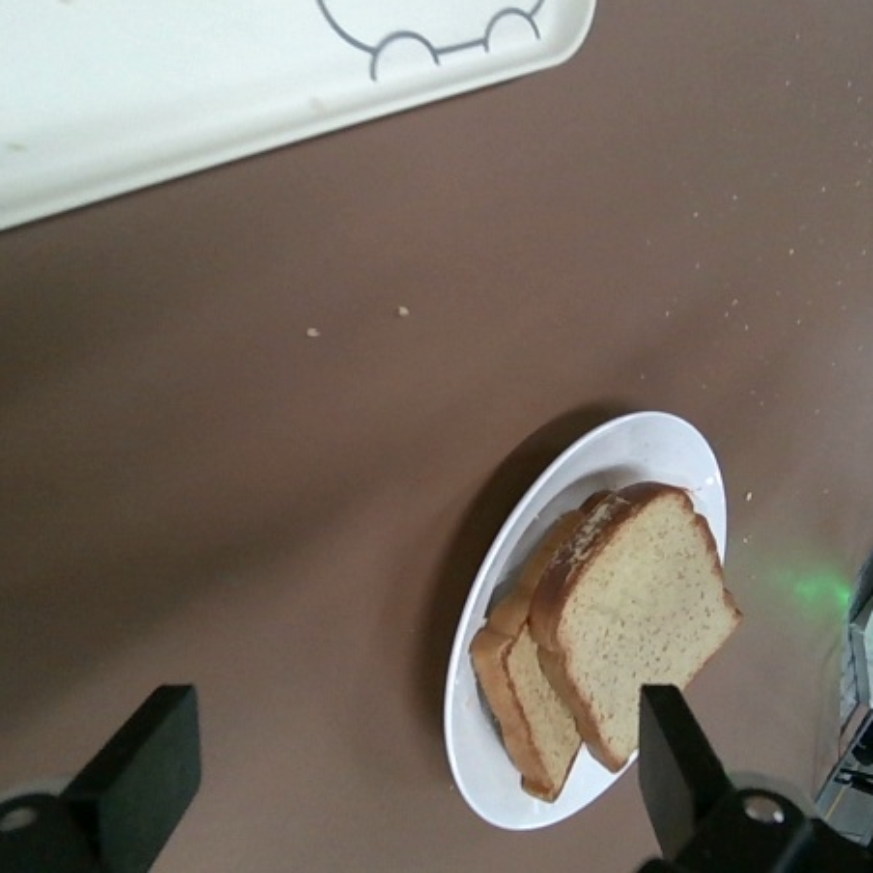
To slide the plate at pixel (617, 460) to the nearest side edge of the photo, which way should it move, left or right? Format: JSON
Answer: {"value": "right"}
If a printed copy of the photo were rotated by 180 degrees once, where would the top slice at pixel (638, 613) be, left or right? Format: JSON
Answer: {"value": "left"}
